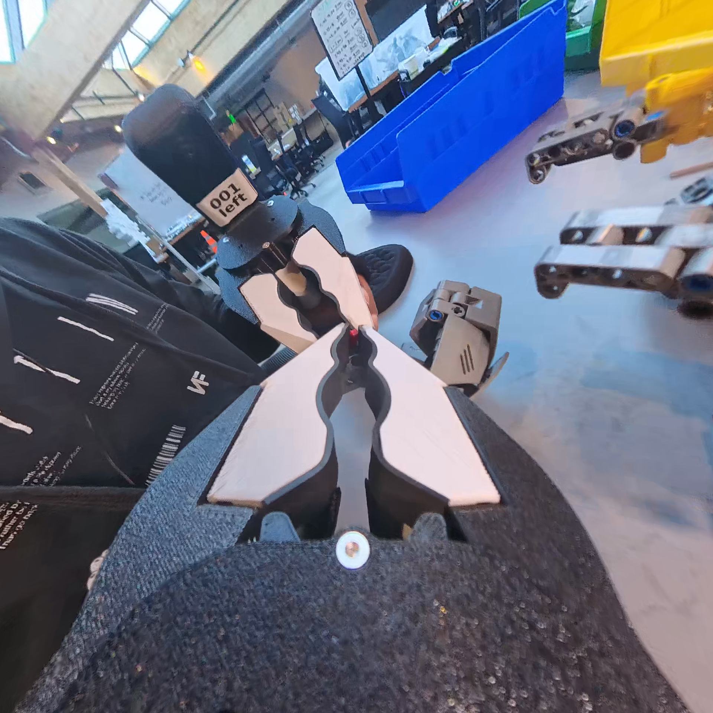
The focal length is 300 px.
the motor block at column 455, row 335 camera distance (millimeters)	132
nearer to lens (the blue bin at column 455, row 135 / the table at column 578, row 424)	table
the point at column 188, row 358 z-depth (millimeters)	263
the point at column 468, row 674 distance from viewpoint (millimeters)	39
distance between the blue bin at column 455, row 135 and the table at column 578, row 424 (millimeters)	390
